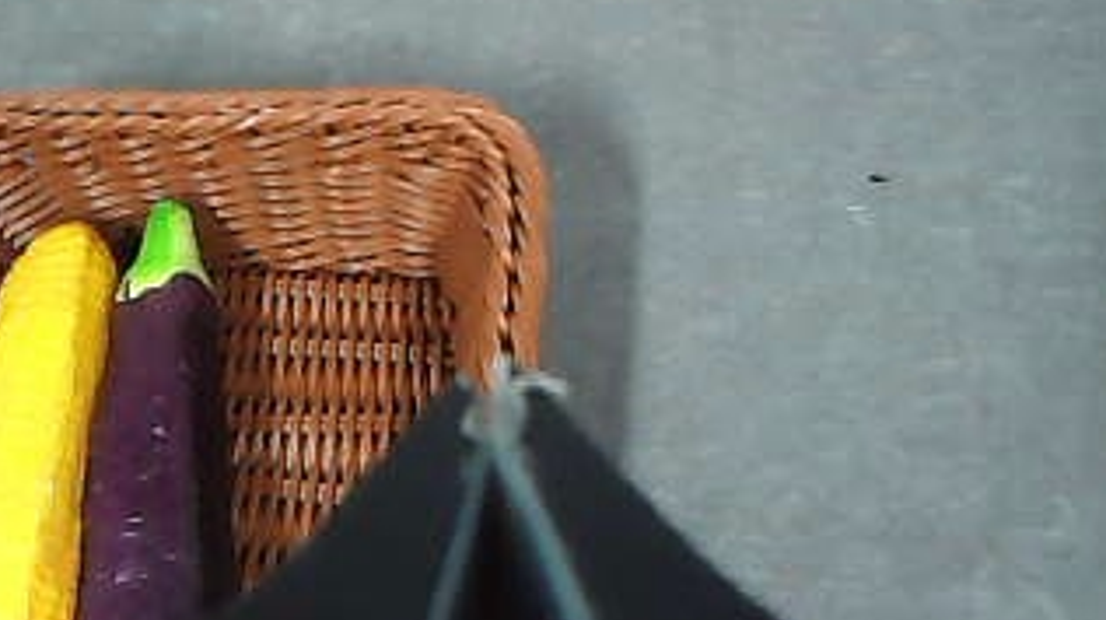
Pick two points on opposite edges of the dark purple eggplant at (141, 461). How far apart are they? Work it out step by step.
Real span ≈ 3.7 cm
Opposite edges: (88, 455), (224, 471)
Apparent span = √((224 - 88)² + (471 - 455)²) = 137 px
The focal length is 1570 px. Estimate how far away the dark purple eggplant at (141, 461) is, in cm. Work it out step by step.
Distance = focal length · real span / apparent span = 1570 · 3.7 / 137 = 42.4 cm
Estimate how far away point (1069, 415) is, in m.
0.437
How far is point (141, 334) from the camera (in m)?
0.433
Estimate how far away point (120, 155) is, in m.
0.450
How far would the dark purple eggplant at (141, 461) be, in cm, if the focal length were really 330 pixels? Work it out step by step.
Distance = focal length · real span / apparent span = 330 · 3.7 / 137 = 8.9 cm
